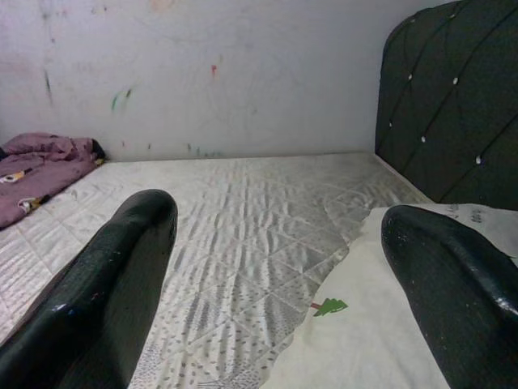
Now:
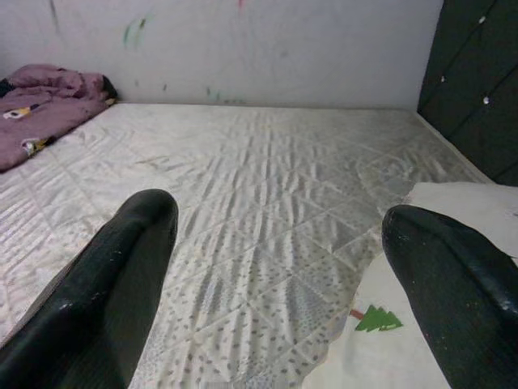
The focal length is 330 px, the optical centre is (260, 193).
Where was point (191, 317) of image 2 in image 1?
[183, 333]
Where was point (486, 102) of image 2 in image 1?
[423, 141]
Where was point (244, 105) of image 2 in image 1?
[222, 158]
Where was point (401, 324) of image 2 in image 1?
[347, 306]
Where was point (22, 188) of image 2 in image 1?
[21, 241]
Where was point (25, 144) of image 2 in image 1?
[22, 203]
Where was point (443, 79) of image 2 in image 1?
[390, 125]
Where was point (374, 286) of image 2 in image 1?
[329, 285]
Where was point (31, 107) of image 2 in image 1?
[25, 171]
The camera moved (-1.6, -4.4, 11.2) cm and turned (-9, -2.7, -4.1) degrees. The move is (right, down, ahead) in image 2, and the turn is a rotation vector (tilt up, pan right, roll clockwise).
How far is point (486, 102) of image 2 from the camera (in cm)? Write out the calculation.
Same point in image 1: (423, 141)
Lens distortion: small
Corrected for the turn = (423, 141) rotated by (9, 2.7, 4.1) degrees = (455, 97)
Parallax in x = 455 − 486 = -31 px
Pixels from centre = 455 − 260 = 195 px
Depth = (focal length × move right − pixels from centre × move ahead) ÷ parallax = (330 × (-1.6) − 195 × 11.2) ÷ (-31) = (-528 − 2184) ÷ (-31) = -2712 ÷ (-31) = 87.5 cm
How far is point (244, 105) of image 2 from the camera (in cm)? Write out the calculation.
Same point in image 1: (222, 158)
Lens distortion: small
Corrected for the turn = (222, 158) rotated by (9, 2.7, 4.1) degrees = (241, 102)
Parallax in x = 241 − 244 = -3 px, too small to triangulate
Depth by eye ≈ 139.1 cm
